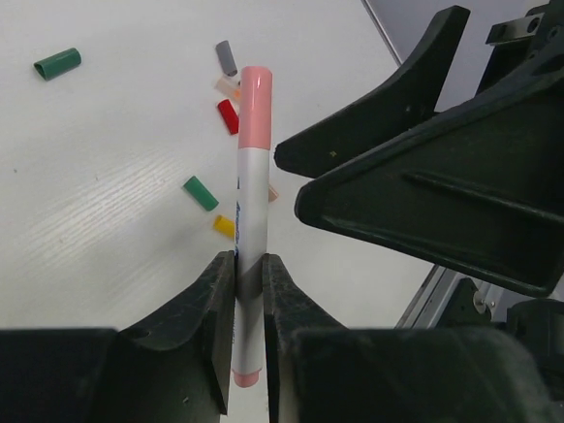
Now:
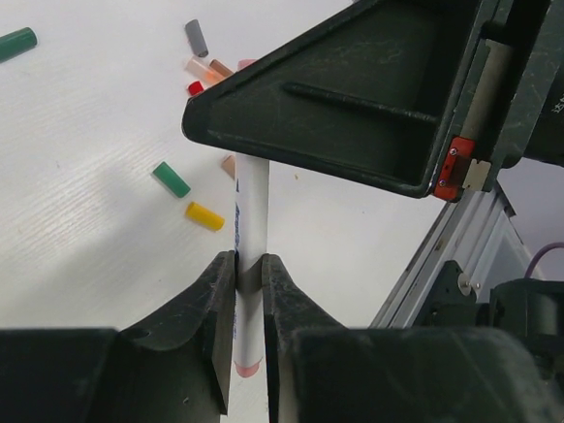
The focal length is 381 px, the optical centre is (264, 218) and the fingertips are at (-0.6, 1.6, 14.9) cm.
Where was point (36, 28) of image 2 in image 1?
[81, 49]
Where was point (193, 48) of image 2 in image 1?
[223, 68]
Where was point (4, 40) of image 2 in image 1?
[52, 60]
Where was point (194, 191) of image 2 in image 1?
[222, 205]
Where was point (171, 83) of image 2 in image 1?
[201, 101]
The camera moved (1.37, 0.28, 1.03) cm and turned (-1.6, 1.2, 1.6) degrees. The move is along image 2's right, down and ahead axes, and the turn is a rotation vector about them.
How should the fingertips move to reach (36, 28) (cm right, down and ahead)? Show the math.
In image 1: (81, 49)
Lens distortion: small
Without the rotation = (81, 49) rotated by (1.6, -1.2, -1.6) degrees = (64, 40)
Parallax in x = 64 − 36 = 28 px
Pixels from centre = 64 − 264 = -200 px
Depth = (focal length × move right − pixels from centre × move ahead) / parallax = (381 × 1.37 − (-200) × 1.03) / 28 = (521.97 − (-206)) / 28 = 727.97 / 28 = 26.0 cm
Right of the camera ≈ -15.8 cm
Down from the camera ≈ -13.2 cm
Offset = (right, down, depth) − fingertips = (-15.8, -13.2, 26.0) − (-0.6, 1.6, 14.9) = (-15.2, -14.8, 11.1) cm
Between the fingers? no
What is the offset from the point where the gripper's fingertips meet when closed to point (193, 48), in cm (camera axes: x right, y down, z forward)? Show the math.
In image 1: (223, 68)
Lens distortion: small
Without the rotation = (223, 68) rotated by (1.6, -1.2, -1.6) degrees = (210, 56)
Parallax in x = 210 − 193 = 17 px
Pixels from centre = 210 − 264 = -54 px
Depth = (focal length × move right − pixels from centre × move ahead) / parallax = (381 × 1.37 − (-54) × 1.03) / 17 = (521.97 − (-55.62)) / 17 = 577.59 / 17 = 34.0 cm
Right of the camera = (x − centre x) × depth / focal length = (193 − 264) × 34.0 / 381 = -6.3 cm
Down from the camera = (y − centre y) × depth / focal length = (48 − 218) × 34.0 / 381 = -15.2 cm
Offset = (right, down, depth) − fingertips = (-6.3, -15.2, 34.0) − (-0.6, 1.6, 14.9) = (-5.7, -16.8, 19.1) cm
Between the fingers? no
